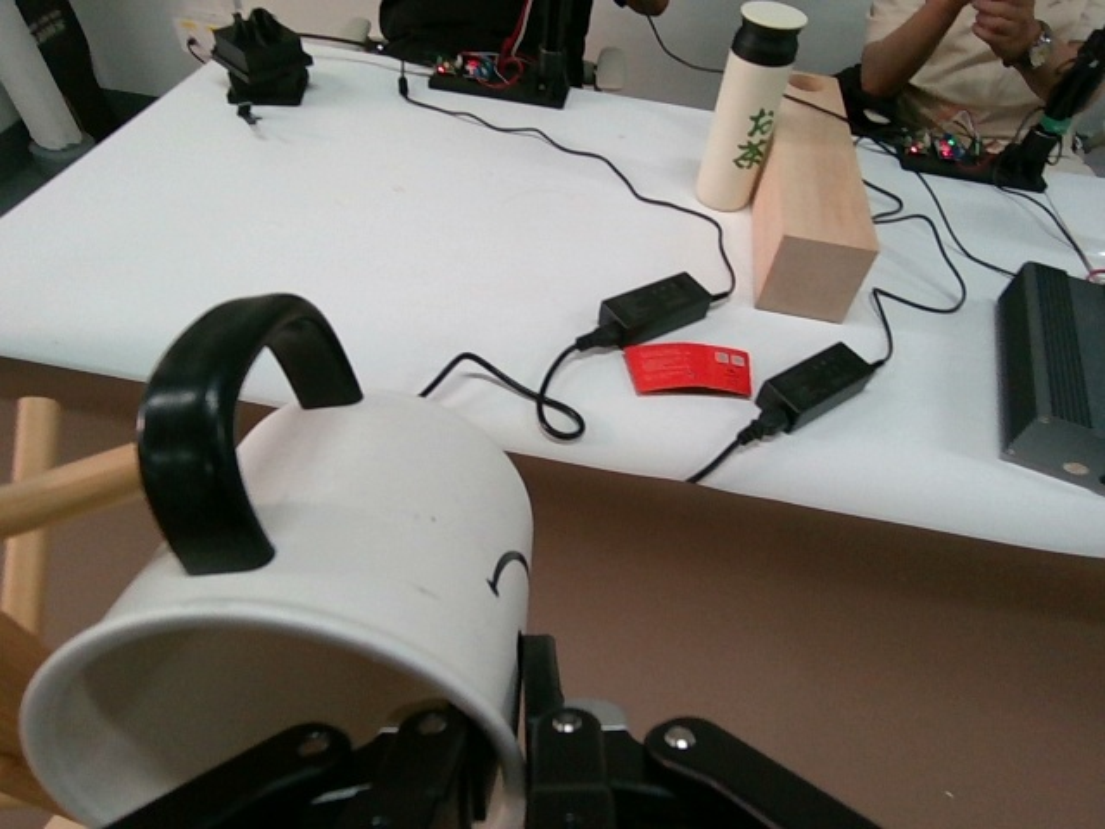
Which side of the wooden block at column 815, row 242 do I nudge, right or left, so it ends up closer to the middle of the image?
Right
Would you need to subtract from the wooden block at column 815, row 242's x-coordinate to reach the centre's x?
Yes
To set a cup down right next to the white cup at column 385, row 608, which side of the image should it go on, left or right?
Left
